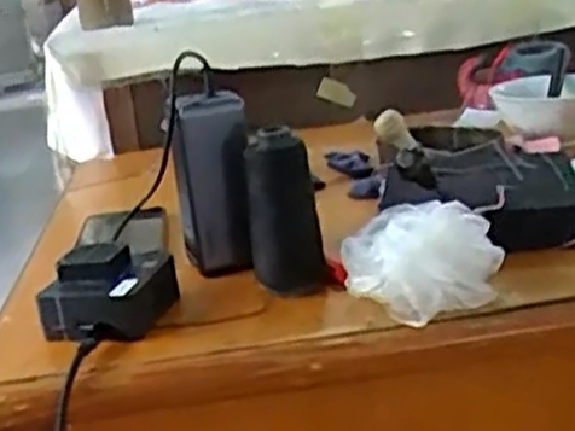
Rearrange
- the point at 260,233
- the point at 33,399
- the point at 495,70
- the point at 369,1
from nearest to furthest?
the point at 33,399
the point at 260,233
the point at 495,70
the point at 369,1

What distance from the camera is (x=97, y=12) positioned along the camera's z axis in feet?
4.151

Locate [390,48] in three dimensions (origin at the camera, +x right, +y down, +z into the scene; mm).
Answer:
(163, -264, 1443)

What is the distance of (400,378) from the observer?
1.875 ft

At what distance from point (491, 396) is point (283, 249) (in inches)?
6.76

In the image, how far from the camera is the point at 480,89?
1179 mm

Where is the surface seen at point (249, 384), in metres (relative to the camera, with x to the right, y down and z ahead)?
(-0.024, 0.105, 0.566)

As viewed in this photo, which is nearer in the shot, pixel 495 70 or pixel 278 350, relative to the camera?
pixel 278 350

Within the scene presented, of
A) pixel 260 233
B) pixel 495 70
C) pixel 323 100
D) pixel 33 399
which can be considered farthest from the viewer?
pixel 323 100

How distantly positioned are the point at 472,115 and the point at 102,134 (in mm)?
474

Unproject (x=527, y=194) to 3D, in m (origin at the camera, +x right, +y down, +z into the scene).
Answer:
(0.175, -0.015, 0.667)

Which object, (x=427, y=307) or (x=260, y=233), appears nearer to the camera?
(x=427, y=307)

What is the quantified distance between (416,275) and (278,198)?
0.395ft

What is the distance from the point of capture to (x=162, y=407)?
1.858 ft

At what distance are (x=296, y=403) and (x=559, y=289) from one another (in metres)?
0.184

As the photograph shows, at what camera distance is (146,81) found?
1.205 meters

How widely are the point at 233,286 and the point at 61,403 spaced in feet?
0.530

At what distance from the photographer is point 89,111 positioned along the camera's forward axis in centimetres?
118.3

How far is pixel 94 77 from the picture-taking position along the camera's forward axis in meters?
1.204

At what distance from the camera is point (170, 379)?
562 mm

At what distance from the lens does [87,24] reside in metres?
1.285

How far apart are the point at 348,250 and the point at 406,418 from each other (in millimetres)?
114

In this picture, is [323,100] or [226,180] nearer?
[226,180]
